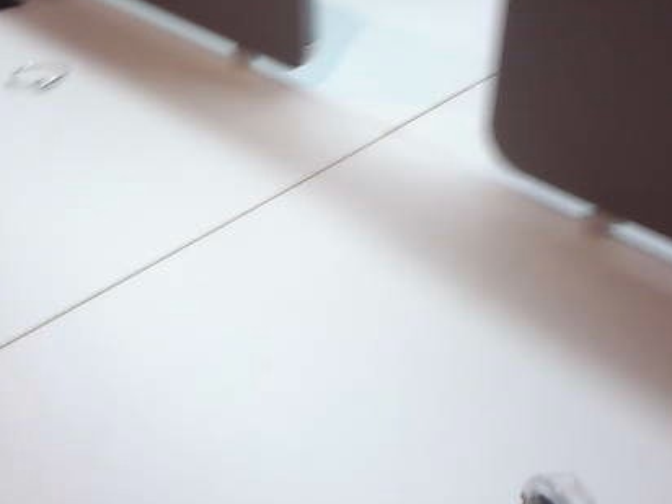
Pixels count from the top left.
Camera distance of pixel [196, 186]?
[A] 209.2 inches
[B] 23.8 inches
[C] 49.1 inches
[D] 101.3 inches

[B] 23.8 inches

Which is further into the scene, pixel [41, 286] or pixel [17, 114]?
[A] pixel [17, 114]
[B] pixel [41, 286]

[A] pixel [17, 114]

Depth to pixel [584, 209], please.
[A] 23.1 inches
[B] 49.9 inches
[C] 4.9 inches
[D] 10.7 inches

[A] 23.1 inches

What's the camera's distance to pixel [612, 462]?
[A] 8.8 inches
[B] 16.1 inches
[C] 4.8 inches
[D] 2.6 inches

[B] 16.1 inches

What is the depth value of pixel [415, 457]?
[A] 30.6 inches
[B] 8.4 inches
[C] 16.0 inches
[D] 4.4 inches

[C] 16.0 inches

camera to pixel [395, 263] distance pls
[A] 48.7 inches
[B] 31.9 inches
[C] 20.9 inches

[C] 20.9 inches

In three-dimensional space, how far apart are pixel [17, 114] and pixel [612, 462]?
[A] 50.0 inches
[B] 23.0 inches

[B] 23.0 inches

